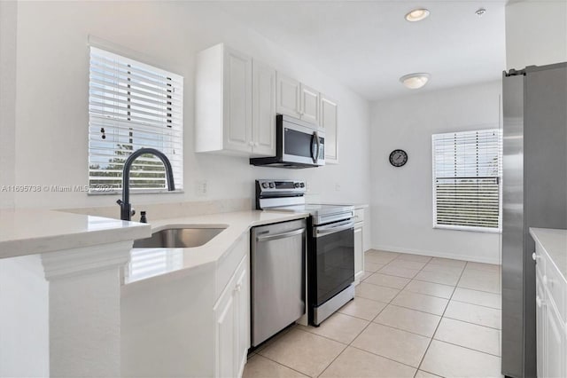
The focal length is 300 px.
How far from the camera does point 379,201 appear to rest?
5.29 metres

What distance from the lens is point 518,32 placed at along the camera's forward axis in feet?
7.79

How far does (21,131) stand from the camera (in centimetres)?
148

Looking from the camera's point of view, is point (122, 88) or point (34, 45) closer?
point (34, 45)

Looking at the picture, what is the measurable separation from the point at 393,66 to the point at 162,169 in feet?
10.2

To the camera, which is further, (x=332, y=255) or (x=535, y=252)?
(x=332, y=255)

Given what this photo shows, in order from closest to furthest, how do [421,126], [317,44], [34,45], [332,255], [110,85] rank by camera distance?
1. [34,45]
2. [110,85]
3. [332,255]
4. [317,44]
5. [421,126]

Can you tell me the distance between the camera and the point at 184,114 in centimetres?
227

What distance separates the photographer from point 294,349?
2098mm

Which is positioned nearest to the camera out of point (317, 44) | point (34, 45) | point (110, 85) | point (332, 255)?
point (34, 45)

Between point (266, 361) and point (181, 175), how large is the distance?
140 centimetres

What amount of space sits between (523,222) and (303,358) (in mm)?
1540

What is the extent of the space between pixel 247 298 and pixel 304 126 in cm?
173

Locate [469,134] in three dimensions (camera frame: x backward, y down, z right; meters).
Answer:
(-4.52, -0.81, 2.77)

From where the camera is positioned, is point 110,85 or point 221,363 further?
point 110,85

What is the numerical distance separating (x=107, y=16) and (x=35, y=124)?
798mm

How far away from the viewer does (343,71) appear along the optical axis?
13.1 ft

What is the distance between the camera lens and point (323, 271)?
250cm

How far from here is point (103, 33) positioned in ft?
5.92

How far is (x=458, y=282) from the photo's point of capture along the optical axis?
3.51 meters

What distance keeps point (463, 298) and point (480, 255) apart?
5.91 ft

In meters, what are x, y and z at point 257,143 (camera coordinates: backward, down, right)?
(-2.48, -0.37, -0.21)

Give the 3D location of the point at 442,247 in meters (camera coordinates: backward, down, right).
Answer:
(-4.73, 0.91, 2.49)
